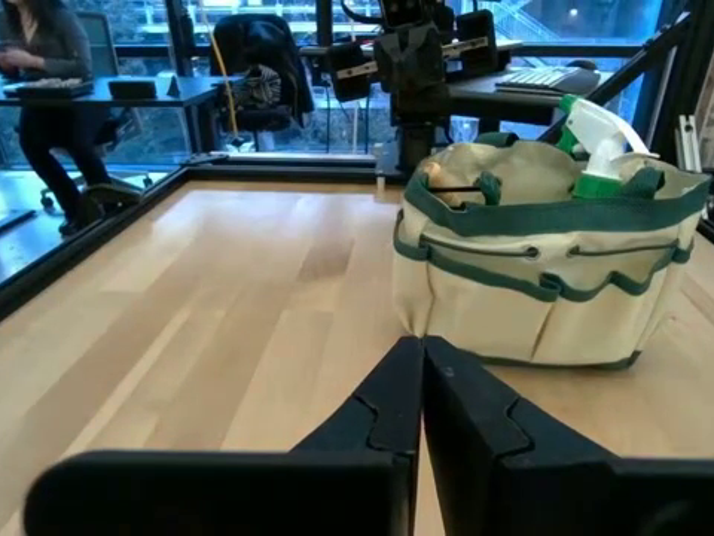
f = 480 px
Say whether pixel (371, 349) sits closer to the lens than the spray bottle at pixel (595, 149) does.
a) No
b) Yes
a
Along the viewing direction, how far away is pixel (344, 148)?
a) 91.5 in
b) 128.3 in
b
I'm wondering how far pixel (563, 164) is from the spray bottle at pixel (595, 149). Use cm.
2.4 cm
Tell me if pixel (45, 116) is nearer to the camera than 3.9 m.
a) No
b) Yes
b
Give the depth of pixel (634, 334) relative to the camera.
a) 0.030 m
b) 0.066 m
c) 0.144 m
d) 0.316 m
d
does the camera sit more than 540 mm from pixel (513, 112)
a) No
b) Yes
b
